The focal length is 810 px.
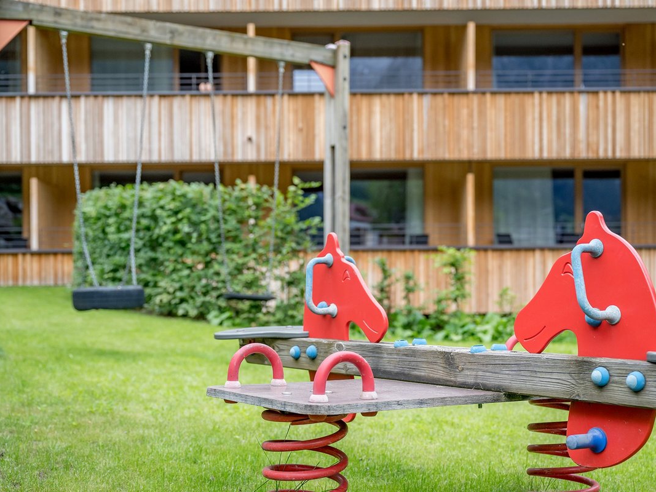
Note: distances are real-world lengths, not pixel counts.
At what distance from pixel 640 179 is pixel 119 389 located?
1437cm

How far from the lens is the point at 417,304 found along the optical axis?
1634cm

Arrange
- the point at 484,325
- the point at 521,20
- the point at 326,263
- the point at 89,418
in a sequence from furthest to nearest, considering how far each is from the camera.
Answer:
the point at 521,20, the point at 484,325, the point at 89,418, the point at 326,263

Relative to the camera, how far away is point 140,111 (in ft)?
54.5

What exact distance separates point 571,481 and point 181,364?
5.54 metres

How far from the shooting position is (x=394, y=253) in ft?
53.9

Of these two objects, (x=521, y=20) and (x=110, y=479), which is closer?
(x=110, y=479)

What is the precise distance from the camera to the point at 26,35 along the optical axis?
18.6 m

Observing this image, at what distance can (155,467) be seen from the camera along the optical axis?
15.5 ft

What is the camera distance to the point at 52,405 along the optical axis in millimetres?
6532

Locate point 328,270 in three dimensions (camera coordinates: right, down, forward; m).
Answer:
(0.00, 0.13, 4.31)

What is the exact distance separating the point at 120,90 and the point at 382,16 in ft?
21.1

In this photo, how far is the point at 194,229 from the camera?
13.5 metres

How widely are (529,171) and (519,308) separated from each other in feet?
15.1

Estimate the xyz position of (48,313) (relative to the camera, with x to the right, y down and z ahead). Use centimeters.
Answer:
(-457, 111, 1313)

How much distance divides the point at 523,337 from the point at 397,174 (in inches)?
611

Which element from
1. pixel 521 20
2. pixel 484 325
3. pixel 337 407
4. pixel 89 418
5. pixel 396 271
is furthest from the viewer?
pixel 521 20

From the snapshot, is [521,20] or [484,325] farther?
[521,20]

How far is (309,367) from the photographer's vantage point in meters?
4.12

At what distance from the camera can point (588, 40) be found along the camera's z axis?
18478 mm

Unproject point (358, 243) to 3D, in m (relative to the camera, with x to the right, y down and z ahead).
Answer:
(0.68, -0.05, 17.90)

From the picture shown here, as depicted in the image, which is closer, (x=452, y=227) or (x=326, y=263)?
(x=326, y=263)

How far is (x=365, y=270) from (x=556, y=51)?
697 centimetres
